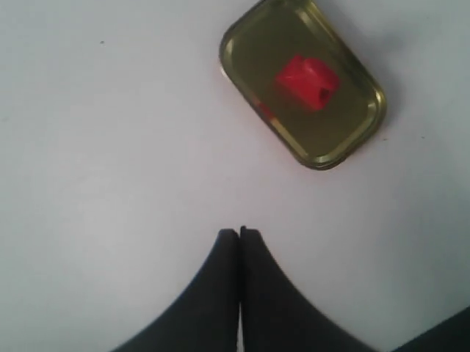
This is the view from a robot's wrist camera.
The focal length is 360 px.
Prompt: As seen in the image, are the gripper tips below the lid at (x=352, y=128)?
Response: yes

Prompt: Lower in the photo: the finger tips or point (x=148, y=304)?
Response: point (x=148, y=304)

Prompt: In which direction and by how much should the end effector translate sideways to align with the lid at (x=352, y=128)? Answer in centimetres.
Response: right: 9.4

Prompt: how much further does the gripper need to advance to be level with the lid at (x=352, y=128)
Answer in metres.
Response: 0.180

